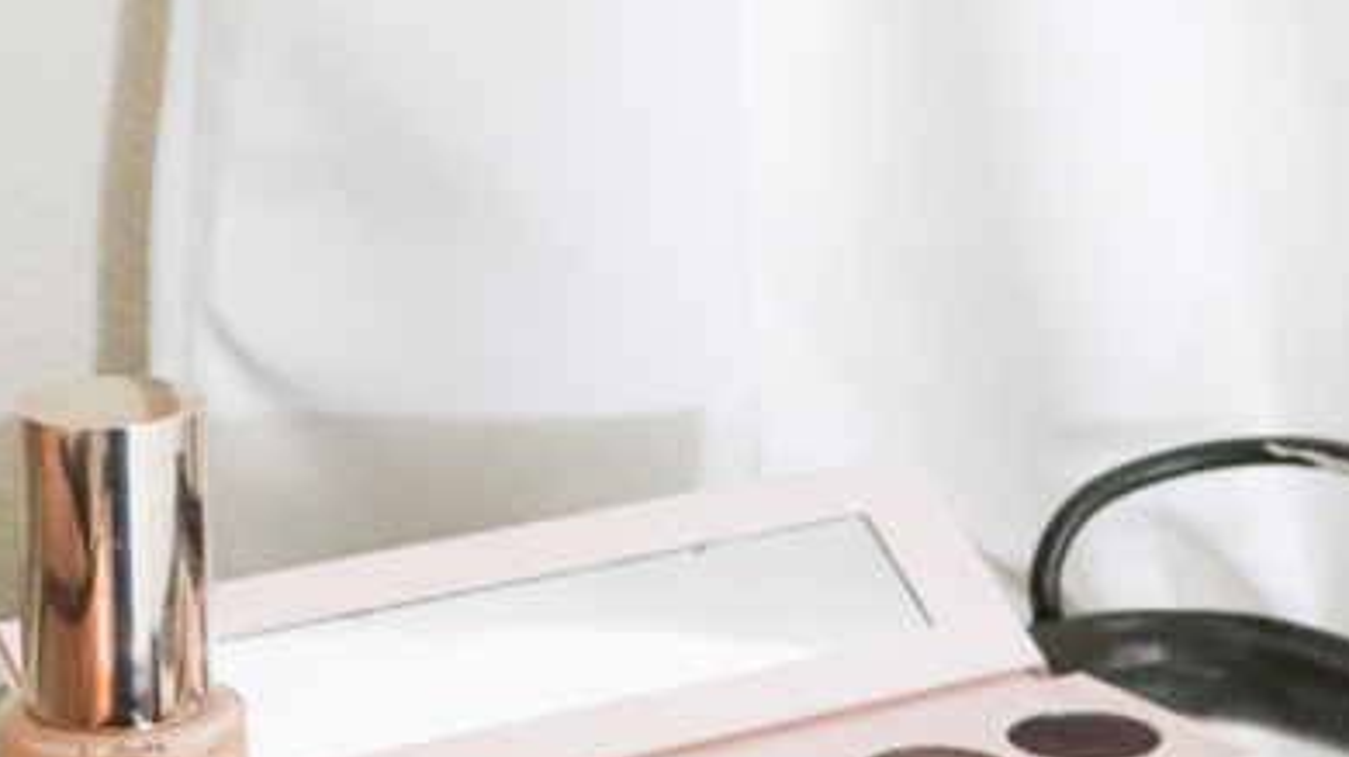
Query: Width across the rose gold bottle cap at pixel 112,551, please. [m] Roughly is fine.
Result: 0.03 m, roughly.
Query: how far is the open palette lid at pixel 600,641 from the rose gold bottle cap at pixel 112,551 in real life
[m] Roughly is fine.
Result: 0.18 m or so.
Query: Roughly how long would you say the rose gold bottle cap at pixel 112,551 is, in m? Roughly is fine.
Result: It comes to about 0.05 m.
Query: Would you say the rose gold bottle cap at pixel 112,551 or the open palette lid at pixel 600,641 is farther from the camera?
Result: The open palette lid is more distant.
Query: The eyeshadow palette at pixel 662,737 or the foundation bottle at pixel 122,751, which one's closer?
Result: It looks like the foundation bottle is nearer.
